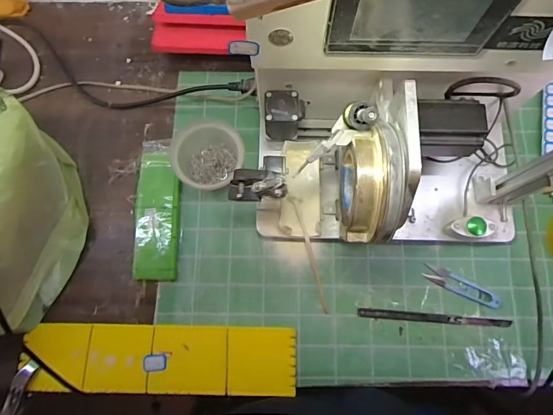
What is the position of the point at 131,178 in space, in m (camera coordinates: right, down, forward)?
(-0.212, -0.043, 0.543)

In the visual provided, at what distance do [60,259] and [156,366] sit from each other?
0.199m

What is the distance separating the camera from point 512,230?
0.502 meters

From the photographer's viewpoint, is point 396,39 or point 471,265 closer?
point 396,39

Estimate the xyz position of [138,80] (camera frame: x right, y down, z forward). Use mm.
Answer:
(-218, -200, 586)

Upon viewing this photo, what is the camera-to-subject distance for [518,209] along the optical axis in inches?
19.95

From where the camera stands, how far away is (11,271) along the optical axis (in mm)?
453

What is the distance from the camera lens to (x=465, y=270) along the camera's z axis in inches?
20.13

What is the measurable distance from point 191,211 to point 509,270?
1.469ft

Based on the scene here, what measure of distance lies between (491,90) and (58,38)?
2.123ft

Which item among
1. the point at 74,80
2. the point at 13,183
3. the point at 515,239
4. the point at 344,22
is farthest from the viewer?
the point at 74,80

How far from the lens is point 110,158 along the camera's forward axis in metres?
0.552

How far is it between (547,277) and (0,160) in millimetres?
709

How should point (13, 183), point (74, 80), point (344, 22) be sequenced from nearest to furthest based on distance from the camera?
1. point (344, 22)
2. point (13, 183)
3. point (74, 80)

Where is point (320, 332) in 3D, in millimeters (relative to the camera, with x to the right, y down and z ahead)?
(59, 165, 491)

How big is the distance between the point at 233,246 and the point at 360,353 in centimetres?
22.0

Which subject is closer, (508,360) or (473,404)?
(508,360)

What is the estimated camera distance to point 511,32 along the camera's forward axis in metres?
0.309

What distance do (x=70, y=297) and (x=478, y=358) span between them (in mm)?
542

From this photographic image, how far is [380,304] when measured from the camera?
19.71 inches

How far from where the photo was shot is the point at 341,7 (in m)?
0.281

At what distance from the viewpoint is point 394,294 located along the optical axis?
1.649 feet
